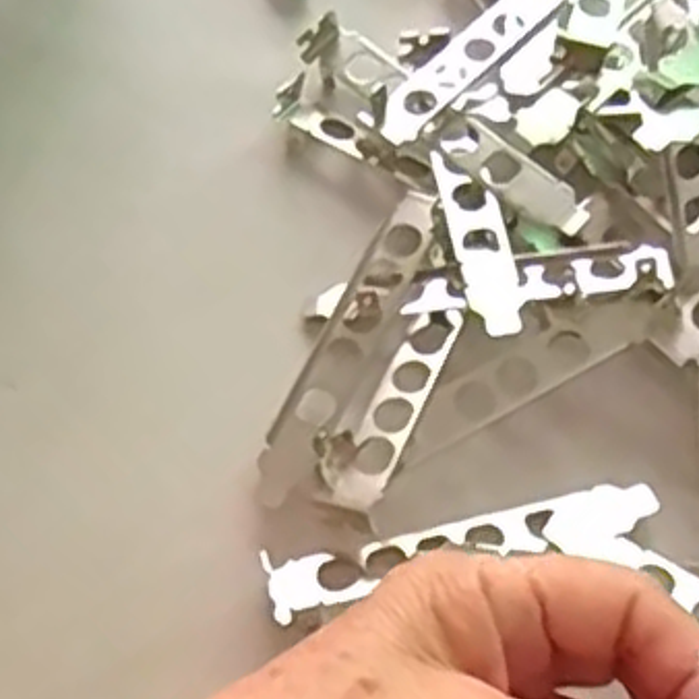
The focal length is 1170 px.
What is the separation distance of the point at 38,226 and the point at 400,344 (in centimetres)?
13.3

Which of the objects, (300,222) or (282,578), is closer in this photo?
(282,578)

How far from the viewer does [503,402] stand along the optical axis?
0.366m

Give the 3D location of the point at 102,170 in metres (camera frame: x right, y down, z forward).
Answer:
(-0.088, -0.064, 0.418)

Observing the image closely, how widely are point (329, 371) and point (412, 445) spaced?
0.038m

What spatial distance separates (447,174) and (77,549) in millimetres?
173

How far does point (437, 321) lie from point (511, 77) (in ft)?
0.310

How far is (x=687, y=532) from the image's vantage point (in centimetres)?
35.8

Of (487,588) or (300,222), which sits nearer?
(487,588)

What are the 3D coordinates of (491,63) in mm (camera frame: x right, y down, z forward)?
(50, -101, 411)

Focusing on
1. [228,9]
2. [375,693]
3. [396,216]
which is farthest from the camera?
[228,9]

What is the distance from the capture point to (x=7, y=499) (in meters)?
0.378

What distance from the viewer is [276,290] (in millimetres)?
401

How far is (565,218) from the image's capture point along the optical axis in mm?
385

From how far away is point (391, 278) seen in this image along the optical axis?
38.8 centimetres

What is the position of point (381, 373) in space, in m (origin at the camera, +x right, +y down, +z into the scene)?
(0.010, 0.008, 0.377)

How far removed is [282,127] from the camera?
417 millimetres

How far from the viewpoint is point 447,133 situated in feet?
1.331

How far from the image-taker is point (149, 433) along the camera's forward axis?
38.4 centimetres

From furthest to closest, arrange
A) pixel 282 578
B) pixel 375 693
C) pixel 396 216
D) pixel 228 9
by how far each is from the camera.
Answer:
pixel 228 9 > pixel 396 216 > pixel 282 578 > pixel 375 693

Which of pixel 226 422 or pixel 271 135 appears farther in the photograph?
pixel 271 135

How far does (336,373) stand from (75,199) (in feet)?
0.379

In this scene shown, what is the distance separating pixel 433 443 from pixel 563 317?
2.34 inches
